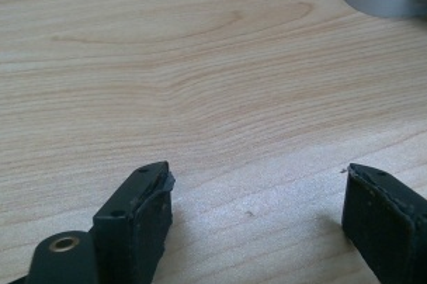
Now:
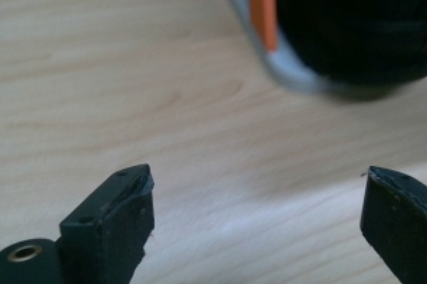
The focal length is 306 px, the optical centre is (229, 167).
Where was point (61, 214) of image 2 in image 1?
[109, 131]
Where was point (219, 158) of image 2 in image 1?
[289, 82]
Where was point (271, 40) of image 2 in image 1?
out of view
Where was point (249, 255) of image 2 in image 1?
[328, 188]
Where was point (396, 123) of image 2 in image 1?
out of view
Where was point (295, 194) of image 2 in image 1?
[382, 125]
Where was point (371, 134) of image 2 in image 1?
out of view
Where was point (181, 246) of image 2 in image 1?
[247, 173]
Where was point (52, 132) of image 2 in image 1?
[99, 48]
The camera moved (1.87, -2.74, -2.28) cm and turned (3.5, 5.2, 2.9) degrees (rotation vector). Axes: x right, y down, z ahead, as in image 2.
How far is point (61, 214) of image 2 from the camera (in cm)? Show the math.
In image 1: (109, 131)
Lens distortion: small
With the camera's turn undone = (109, 131) rotated by (-3.5, -5.2, -2.9) degrees = (75, 156)
Parallax in y = 156 − 214 = -58 px
Pixels from centre = 156 − 167 = -11 px
Depth = (focal length × move down − pixels from centre × move ahead) / parallax = (306 × (-2.74) − (-11) × (-2.28)) / (-58) = (-838.44 − 25.08) / (-58) = -863.52 / (-58) = 14.9 cm
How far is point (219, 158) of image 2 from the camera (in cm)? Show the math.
In image 1: (289, 82)
Lens distortion: small
With the camera's turn undone = (289, 82) rotated by (-3.5, -5.2, -2.9) degrees = (256, 101)
Parallax in y = 101 − 158 = -57 px
Pixels from centre = 101 − 167 = -66 px
Depth = (focal length × move down − pixels from centre × move ahead) / parallax = (306 × (-2.74) − (-66) × (-2.28)) / (-57) = (-838.44 − 150.48) / (-57) = -988.92 / (-57) = 17.3 cm
